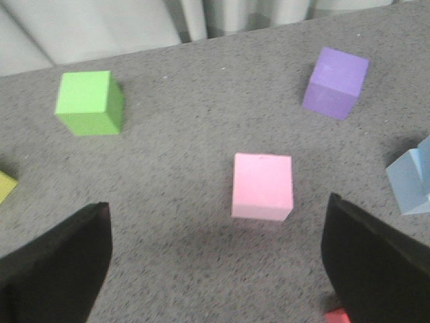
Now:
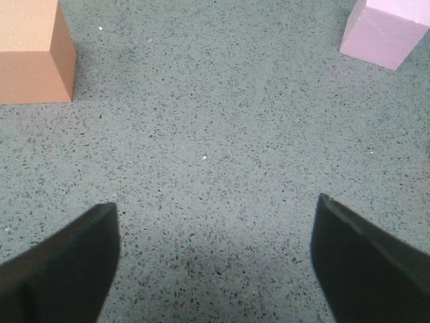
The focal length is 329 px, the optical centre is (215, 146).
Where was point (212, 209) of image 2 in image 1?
out of view
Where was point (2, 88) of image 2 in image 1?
out of view
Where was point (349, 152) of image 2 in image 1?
out of view
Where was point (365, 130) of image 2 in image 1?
[264, 306]
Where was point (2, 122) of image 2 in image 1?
out of view
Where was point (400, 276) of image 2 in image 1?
on the gripper
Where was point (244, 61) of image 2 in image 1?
[148, 263]
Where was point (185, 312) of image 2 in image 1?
out of view
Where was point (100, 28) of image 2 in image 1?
hidden
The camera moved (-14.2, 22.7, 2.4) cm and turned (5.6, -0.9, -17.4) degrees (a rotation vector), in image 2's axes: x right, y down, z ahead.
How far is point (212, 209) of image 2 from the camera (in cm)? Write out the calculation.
Match in image 1: out of view, so can't triangulate
Estimated depth ≈ 25.7 cm
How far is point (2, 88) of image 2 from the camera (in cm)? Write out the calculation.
Match in image 1: out of view, so can't triangulate
Estimated depth ≈ 26.8 cm
